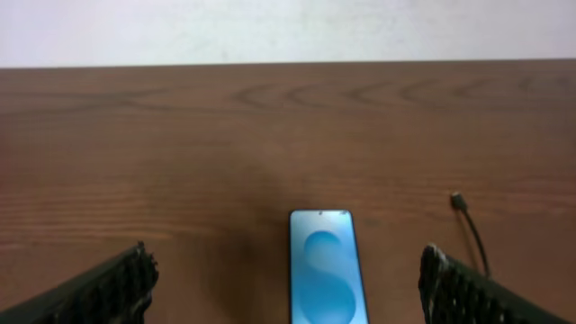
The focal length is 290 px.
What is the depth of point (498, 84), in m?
0.547
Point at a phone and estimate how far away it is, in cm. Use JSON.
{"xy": [327, 289], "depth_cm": 29.4}
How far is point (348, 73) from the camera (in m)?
0.550
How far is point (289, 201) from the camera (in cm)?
36.8
